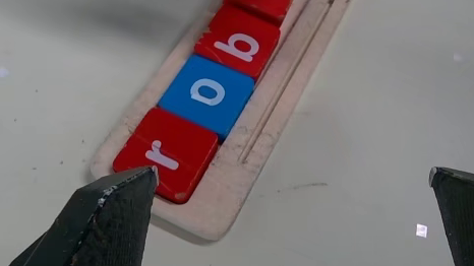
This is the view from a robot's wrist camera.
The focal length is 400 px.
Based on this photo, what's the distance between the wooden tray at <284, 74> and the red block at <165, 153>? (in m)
0.065
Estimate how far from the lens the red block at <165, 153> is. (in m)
0.153
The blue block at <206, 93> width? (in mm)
31
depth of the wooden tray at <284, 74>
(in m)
0.180
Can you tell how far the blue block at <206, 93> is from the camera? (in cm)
16.6
